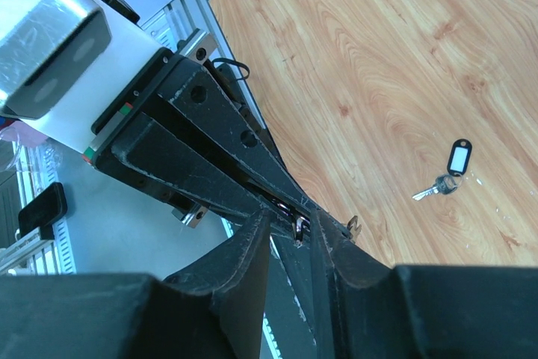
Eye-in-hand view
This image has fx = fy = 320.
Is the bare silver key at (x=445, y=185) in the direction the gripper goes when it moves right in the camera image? yes
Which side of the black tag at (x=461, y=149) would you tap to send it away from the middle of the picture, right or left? left
